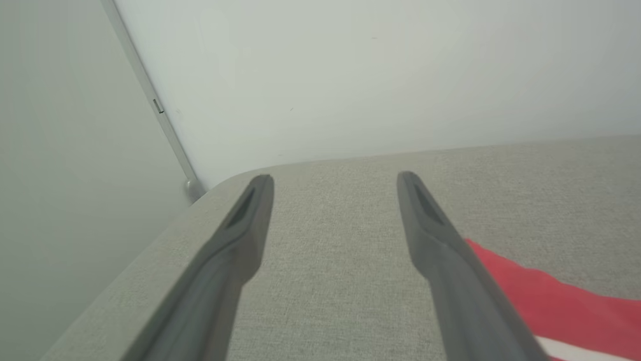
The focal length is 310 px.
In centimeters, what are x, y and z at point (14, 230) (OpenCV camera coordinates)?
(-51.7, 8.5, 55.4)

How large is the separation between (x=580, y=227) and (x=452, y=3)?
1.437ft

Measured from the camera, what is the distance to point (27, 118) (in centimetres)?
56.7

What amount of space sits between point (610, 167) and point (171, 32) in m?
0.84

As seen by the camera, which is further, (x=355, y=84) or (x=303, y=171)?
(x=355, y=84)

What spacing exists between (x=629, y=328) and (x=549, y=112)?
50.7 centimetres

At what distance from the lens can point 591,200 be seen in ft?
0.91

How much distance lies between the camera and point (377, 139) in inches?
27.19

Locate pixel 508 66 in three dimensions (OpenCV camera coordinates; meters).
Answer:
(0.348, -0.211, 0.529)

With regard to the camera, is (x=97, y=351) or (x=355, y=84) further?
(x=355, y=84)

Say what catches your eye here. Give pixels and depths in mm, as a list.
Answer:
- wall (389, 37): 570 mm
- garment (613, 322): 174 mm
- thin strip (134, 62): 753 mm

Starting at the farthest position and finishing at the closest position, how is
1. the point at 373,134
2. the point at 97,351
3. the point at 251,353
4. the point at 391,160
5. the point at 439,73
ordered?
the point at 373,134, the point at 439,73, the point at 391,160, the point at 97,351, the point at 251,353

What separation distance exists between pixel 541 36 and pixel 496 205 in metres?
0.39

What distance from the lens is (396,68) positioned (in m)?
0.60

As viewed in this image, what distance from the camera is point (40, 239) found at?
591 mm

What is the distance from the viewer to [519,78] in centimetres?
53.3

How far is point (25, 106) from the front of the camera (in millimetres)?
563

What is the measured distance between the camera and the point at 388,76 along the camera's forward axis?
24.01 inches
